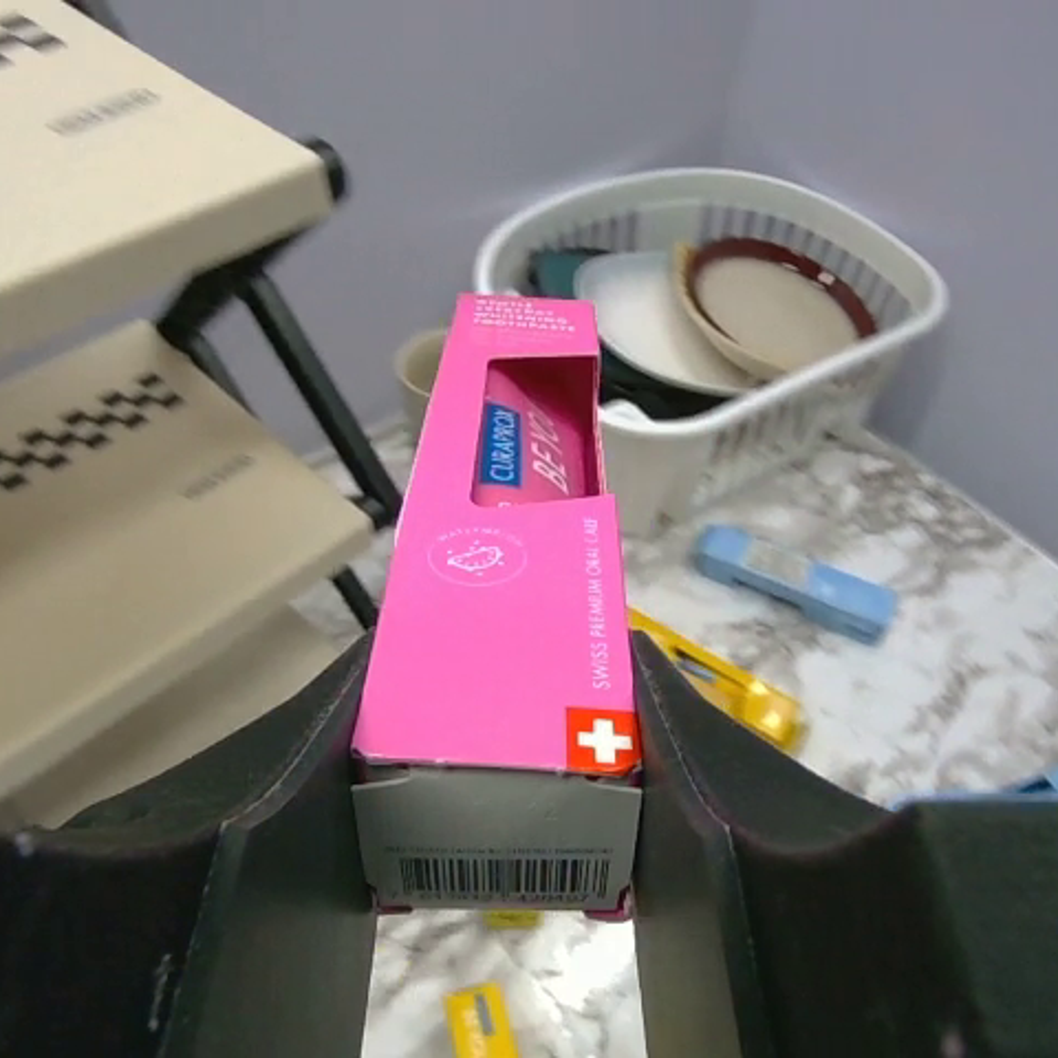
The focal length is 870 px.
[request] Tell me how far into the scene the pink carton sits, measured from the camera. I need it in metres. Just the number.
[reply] 0.109
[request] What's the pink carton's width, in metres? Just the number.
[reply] 0.036
